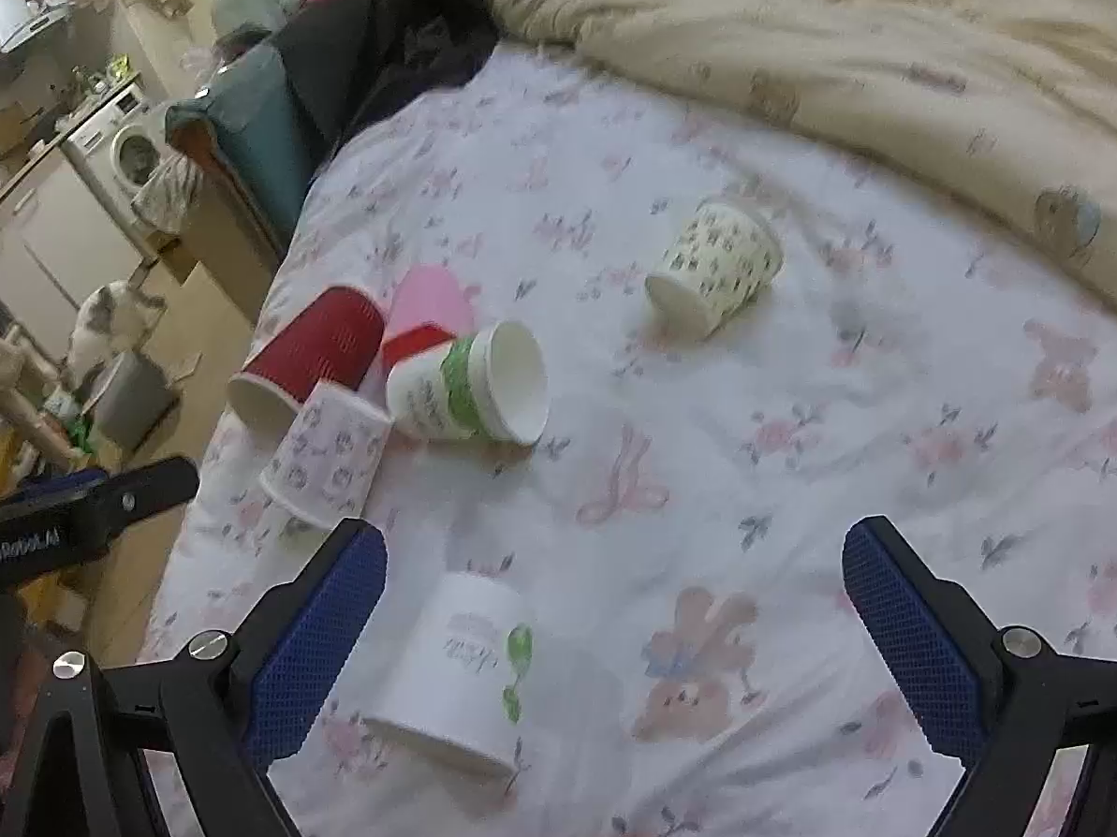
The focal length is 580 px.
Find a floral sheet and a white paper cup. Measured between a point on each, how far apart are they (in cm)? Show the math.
Floral sheet: at (727, 780), depth ≈ 19.4 cm
White paper cup: at (722, 260), depth ≈ 34.4 cm
Offset across the image ≈ 23.9 cm
Depth offset = 34.4 - 19.4 = 15.0 cm
Distance = sqrt(offset across the image^2 + depth offset^2) = sqrt(23.9^2 + 15.0^2) = 28.2 cm
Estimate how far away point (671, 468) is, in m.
0.314
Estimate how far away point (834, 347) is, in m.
0.340
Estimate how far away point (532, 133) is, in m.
0.611
